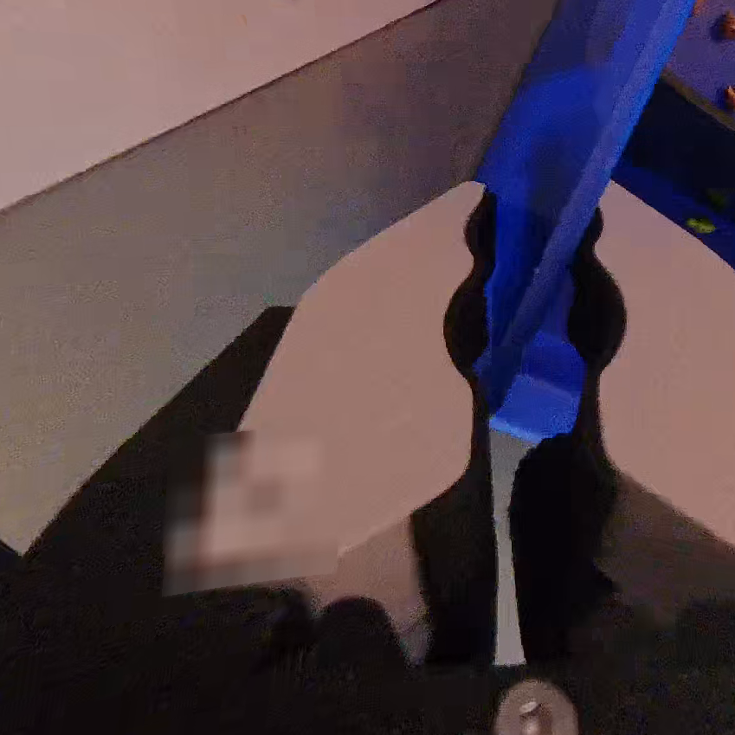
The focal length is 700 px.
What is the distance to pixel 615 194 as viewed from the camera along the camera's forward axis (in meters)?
0.109

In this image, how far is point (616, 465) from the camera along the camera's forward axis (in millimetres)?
71

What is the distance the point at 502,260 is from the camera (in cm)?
13.0

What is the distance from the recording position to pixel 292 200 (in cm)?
18.5

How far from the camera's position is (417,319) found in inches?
3.65

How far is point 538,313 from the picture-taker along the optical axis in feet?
0.357

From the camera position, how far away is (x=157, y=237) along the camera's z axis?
0.182 m
